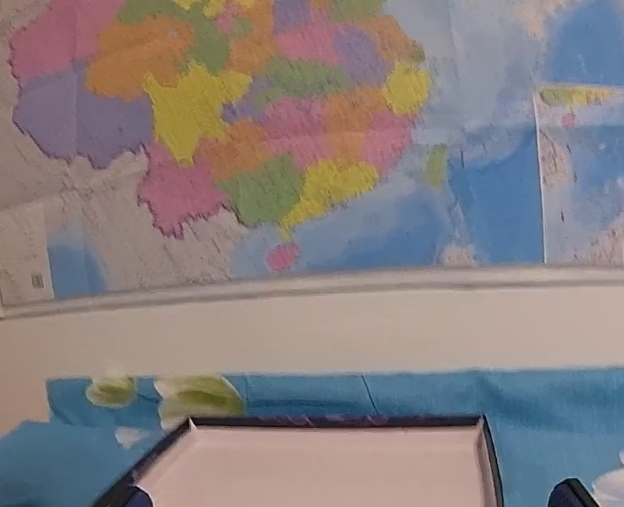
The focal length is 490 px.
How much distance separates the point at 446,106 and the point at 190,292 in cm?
35.3

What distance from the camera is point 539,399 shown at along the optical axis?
439 millimetres

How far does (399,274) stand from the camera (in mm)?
496

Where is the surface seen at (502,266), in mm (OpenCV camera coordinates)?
(193, 8, 467)

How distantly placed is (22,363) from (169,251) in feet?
1.137

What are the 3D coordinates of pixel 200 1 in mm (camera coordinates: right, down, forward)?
(-138, -317, 531)

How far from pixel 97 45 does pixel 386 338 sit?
541mm

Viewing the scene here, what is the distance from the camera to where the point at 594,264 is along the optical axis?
441 millimetres

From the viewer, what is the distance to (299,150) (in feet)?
1.678

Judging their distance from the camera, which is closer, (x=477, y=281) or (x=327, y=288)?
(x=477, y=281)

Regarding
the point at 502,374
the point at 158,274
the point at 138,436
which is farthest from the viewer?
the point at 158,274

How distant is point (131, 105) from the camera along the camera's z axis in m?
0.566

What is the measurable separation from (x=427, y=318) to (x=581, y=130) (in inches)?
10.24

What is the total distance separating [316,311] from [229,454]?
18.0 cm

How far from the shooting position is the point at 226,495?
1.175 feet

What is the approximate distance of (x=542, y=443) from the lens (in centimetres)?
37.4

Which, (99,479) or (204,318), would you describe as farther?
(204,318)

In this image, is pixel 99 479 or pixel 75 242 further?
pixel 75 242

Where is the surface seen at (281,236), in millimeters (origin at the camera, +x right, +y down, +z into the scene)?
(-33, -18, 527)

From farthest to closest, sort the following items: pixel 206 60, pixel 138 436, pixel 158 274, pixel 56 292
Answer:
1. pixel 56 292
2. pixel 158 274
3. pixel 206 60
4. pixel 138 436

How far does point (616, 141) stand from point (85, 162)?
2.071 ft

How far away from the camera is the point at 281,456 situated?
0.416m

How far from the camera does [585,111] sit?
0.432 m
